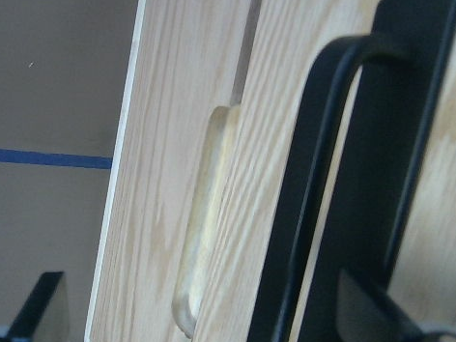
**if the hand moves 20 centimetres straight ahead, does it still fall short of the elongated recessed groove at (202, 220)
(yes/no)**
no

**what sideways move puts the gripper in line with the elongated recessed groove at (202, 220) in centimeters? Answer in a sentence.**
The sideways correction needed to align the end effector with the elongated recessed groove at (202, 220) is 0.4 centimetres right.

